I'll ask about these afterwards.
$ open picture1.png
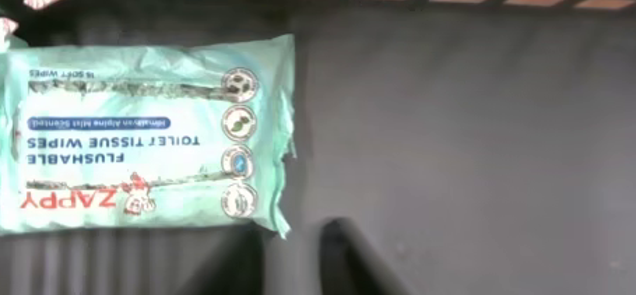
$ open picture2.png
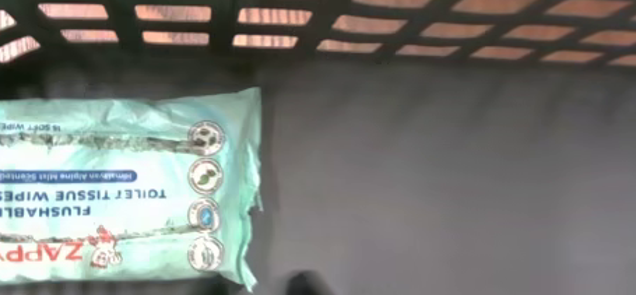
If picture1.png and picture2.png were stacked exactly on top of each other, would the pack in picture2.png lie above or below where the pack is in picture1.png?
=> below
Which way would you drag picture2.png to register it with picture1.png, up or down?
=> up
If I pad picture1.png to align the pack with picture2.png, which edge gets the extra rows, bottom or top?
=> top
